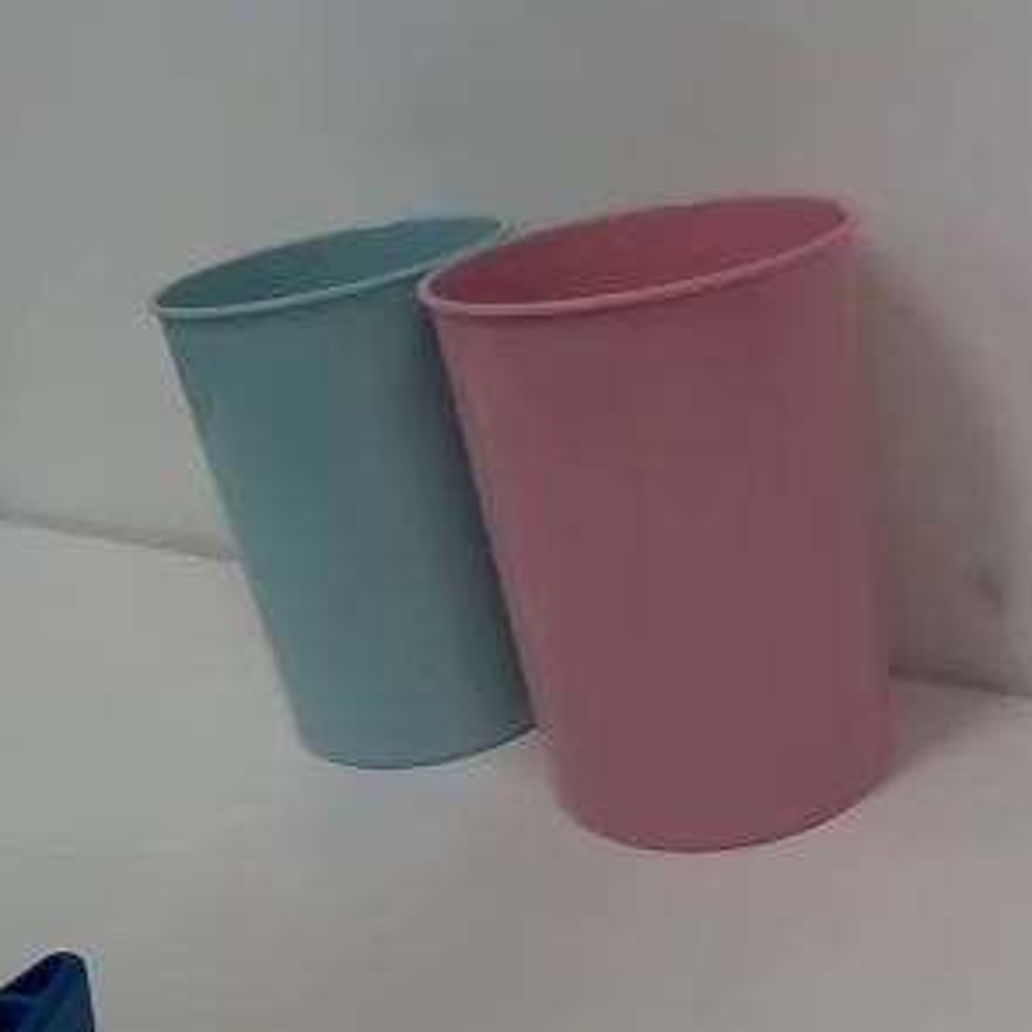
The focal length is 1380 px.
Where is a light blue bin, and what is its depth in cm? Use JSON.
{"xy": [348, 491], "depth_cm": 57.9}
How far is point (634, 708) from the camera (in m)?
0.522
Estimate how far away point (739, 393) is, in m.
0.466
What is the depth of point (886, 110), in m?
0.531
